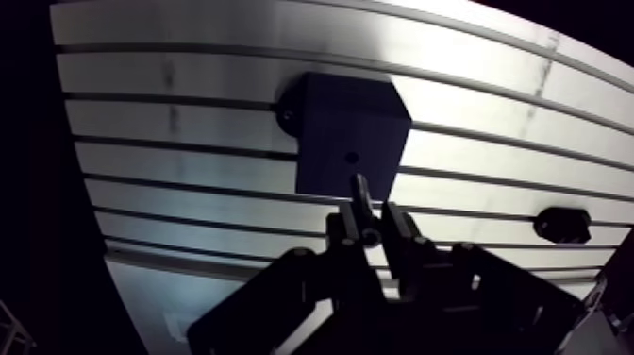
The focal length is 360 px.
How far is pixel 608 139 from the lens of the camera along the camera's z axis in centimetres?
31.5

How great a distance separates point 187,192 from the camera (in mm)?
371

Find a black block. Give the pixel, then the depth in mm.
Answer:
[349, 127], 245 mm

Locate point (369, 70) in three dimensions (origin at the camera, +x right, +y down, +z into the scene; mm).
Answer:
(55, -93, 291)

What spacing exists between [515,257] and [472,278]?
39.9 cm

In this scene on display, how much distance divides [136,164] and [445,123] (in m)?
0.31

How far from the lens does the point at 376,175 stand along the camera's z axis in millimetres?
267

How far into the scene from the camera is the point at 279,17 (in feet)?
0.86

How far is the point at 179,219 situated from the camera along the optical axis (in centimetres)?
40.1

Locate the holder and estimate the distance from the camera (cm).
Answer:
(563, 224), 37.0 cm

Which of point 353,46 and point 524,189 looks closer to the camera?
point 353,46

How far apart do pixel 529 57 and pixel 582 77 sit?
0.251 feet

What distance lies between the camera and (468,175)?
357 mm

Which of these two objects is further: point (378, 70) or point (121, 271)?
point (121, 271)

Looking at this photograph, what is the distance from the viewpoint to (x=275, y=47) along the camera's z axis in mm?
280

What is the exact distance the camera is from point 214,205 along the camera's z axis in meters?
0.38

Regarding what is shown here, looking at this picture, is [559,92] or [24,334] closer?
[559,92]

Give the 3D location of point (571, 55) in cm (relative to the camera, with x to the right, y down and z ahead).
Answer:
(25.9, -12.2, 26.4)

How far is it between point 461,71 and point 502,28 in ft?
0.18
